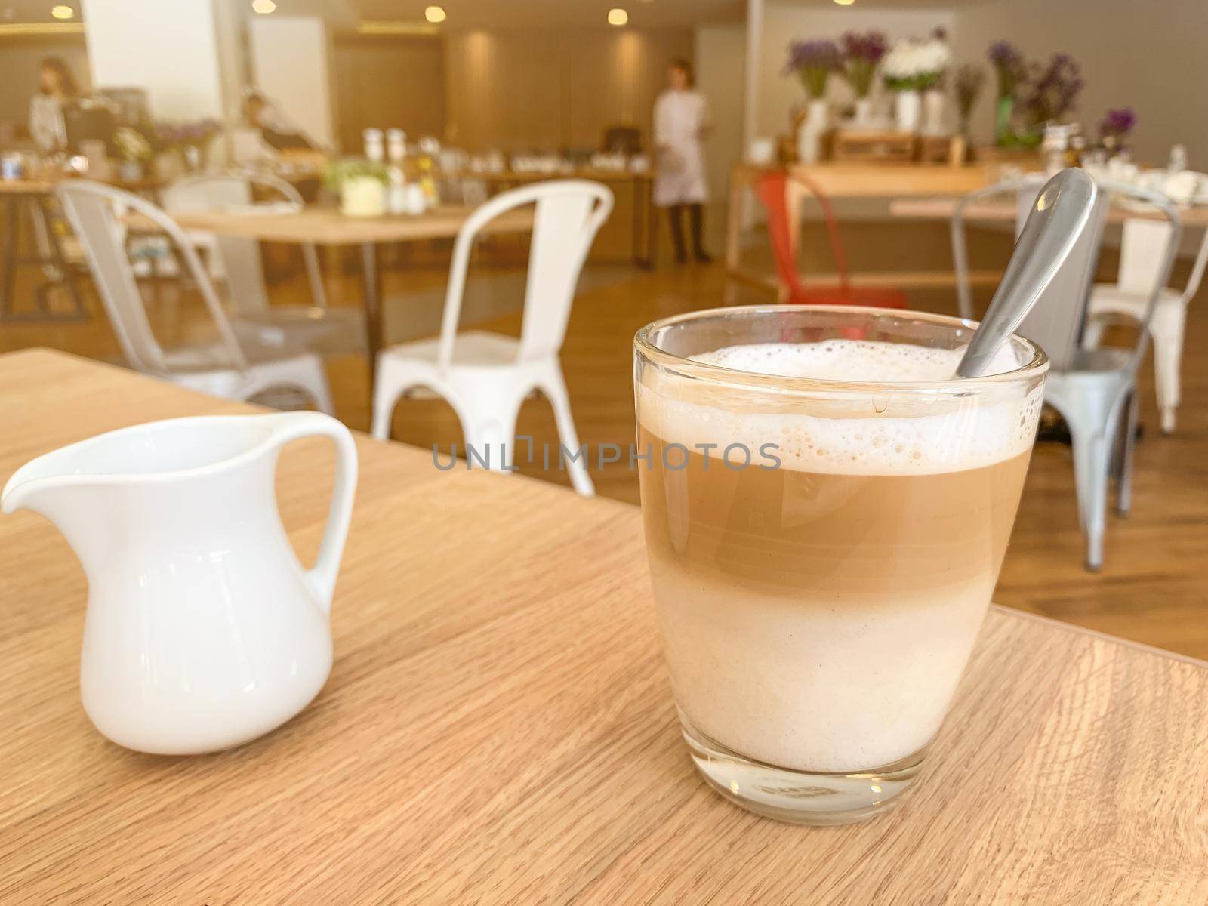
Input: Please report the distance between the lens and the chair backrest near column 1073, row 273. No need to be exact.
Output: Roughly 242 centimeters.
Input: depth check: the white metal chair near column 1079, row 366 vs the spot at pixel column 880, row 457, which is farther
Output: The white metal chair near column 1079, row 366 is the more distant one.
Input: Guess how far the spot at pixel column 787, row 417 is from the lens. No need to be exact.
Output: Depth: 76 centimeters.
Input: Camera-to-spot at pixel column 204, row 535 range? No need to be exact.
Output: Looks like 83 centimeters.
